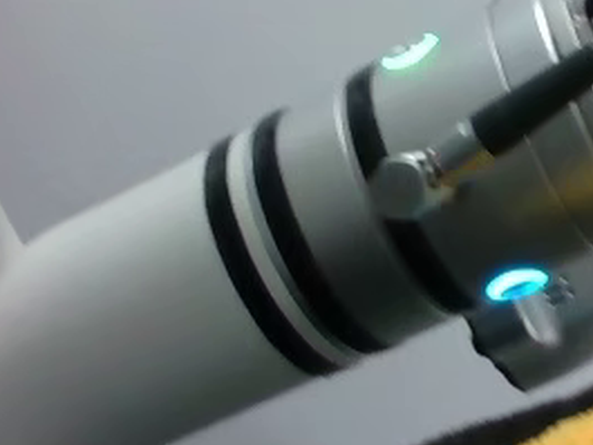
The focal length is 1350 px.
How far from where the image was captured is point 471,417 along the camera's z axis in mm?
648

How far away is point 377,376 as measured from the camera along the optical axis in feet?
2.095

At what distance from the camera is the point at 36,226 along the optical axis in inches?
23.87

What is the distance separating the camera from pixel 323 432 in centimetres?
63.7

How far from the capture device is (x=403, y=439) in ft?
2.113

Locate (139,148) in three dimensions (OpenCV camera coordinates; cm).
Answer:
(-6.8, -3.2, 60.9)

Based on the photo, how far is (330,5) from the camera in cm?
61.3

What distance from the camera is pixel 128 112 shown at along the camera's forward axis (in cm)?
60.6

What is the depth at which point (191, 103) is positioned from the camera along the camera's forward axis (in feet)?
2.000

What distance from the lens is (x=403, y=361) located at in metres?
0.640
